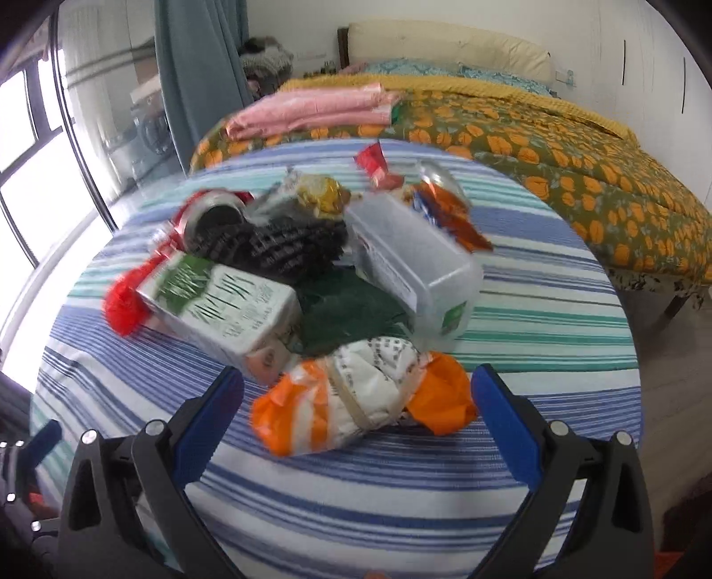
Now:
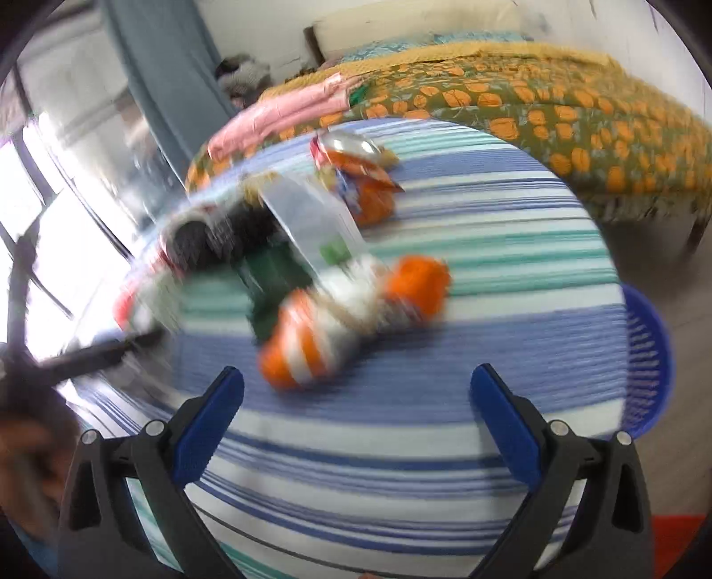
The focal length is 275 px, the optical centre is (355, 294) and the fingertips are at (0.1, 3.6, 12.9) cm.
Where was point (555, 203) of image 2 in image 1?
[597, 287]
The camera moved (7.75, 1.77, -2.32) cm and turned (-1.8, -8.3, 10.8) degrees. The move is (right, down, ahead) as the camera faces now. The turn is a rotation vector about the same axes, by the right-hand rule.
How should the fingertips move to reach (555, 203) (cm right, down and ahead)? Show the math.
In image 1: (597, 287)
Lens distortion: too large to triangulate
Depth ~ 16.4 cm
Right of the camera ~ 15.7 cm
Down from the camera ~ -7.1 cm
Offset = (right, down, depth) - fingertips = (15.7, -7.1, 16.4) - (0.1, 3.6, 12.9) = (15.6, -10.7, 3.5) cm
Would closing now pinch that exact spot? no
